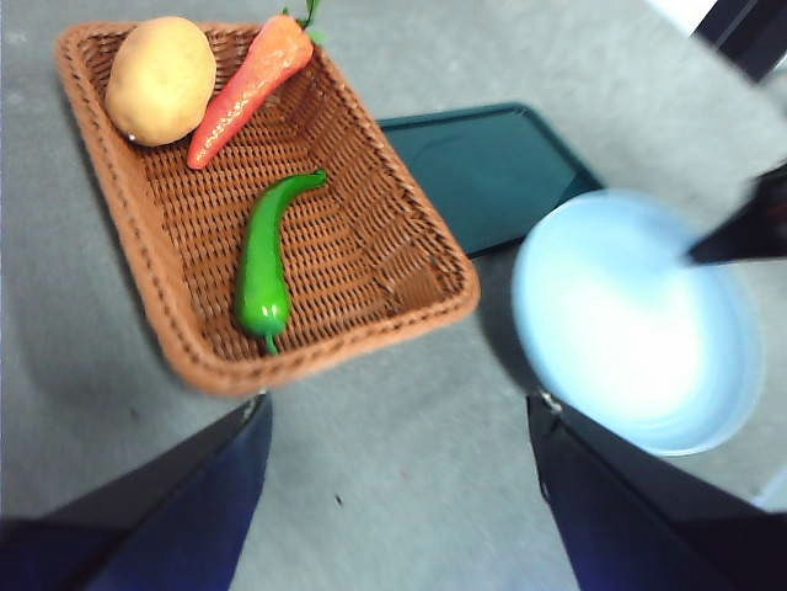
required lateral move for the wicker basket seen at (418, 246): Right
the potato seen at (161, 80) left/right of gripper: Left
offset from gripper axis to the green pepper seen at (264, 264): 8.5 cm to the left / 3.1 cm down
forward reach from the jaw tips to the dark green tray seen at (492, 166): 43.9 cm
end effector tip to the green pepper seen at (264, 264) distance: 23.4 cm
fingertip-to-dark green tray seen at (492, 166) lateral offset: 8.7 cm to the right
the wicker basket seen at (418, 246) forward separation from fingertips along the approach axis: 26.1 cm
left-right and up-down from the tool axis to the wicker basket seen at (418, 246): 1.1 cm to the right / 3.2 cm down
